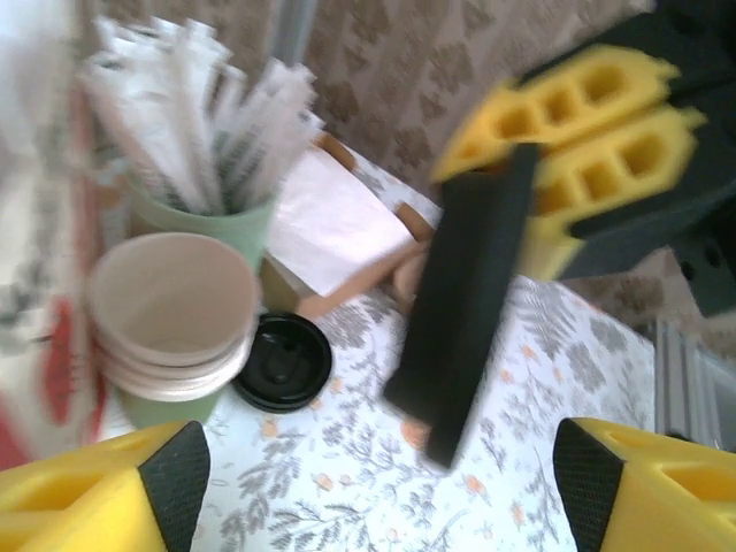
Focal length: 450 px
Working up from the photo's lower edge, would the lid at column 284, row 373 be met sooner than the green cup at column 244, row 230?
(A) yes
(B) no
A
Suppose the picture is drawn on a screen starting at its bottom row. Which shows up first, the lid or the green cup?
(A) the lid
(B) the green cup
A
